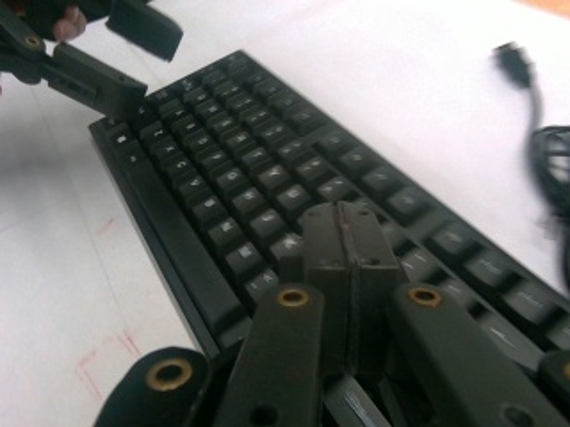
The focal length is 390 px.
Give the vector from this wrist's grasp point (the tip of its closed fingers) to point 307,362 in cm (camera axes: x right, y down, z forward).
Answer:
(-1.0, 1.3, -5.7)

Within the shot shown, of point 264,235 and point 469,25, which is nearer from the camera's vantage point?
point 264,235

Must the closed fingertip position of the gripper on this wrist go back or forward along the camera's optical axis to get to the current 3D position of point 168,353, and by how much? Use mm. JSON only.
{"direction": "back", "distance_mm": 51}

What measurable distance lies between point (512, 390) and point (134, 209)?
0.669 feet

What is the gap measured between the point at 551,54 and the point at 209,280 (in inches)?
11.43

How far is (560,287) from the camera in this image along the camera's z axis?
168mm

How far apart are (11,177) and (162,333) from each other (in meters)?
0.175

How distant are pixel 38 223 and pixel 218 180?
11.8 cm

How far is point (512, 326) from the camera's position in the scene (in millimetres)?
141

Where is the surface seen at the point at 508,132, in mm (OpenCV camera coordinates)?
(138, -50, 232)

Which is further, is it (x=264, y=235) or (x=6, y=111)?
(x=6, y=111)

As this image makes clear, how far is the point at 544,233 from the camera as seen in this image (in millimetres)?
186

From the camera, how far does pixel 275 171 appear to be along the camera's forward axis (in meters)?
0.210

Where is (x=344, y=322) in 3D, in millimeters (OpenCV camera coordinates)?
(12, 23, 79)

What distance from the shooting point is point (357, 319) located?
0.078 metres

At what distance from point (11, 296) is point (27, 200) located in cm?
7.2

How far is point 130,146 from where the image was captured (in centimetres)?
24.3

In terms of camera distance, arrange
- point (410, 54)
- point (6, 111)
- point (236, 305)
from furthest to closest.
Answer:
1. point (6, 111)
2. point (410, 54)
3. point (236, 305)

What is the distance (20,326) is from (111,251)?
5.4 centimetres

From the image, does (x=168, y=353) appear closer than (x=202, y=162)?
Yes

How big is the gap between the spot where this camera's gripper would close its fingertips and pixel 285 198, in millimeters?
87

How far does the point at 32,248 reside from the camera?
226mm

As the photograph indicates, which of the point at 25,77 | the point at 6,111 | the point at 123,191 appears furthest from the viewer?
the point at 6,111

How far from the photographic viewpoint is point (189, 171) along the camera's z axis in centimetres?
22.0

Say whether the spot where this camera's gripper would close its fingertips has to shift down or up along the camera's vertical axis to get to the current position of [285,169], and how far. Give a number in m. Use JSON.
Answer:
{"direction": "up", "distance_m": 0.033}

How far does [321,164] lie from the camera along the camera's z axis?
0.680 ft

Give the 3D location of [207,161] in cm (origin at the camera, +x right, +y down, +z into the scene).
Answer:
(-4.4, -3.0, 22.4)
